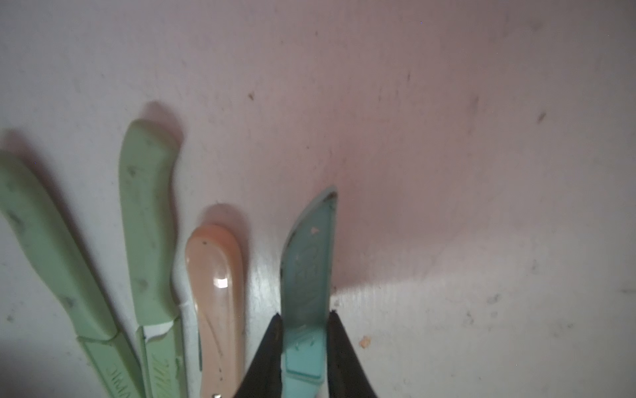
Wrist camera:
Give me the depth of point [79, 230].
104 mm

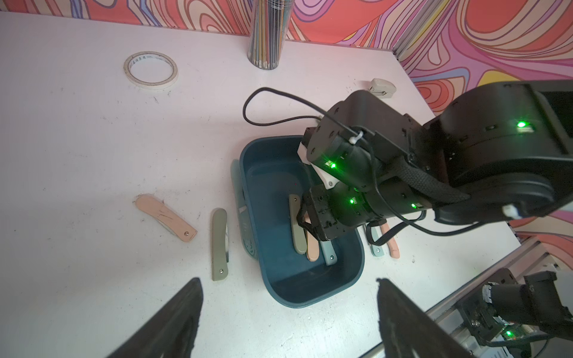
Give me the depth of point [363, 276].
352 mm

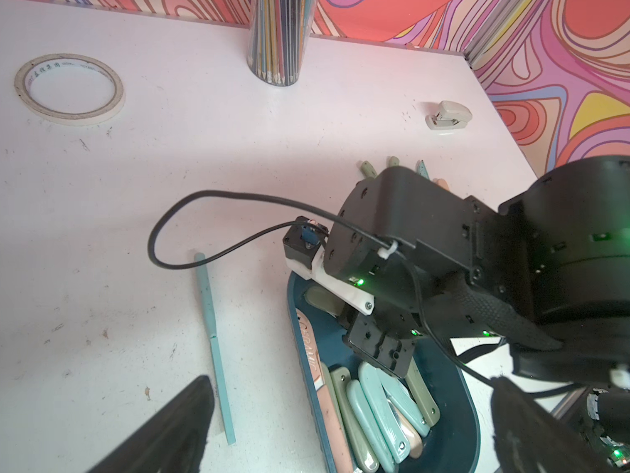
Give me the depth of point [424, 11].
583 mm

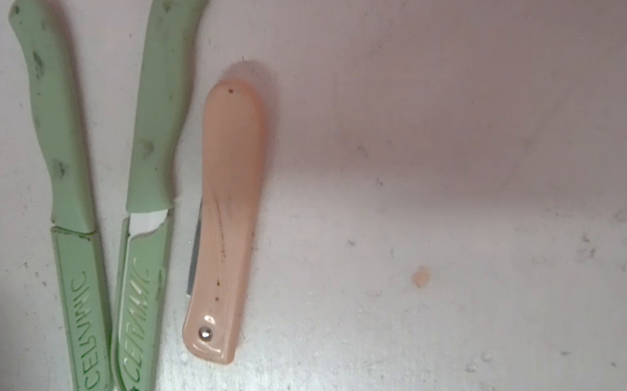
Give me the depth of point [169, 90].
152 mm

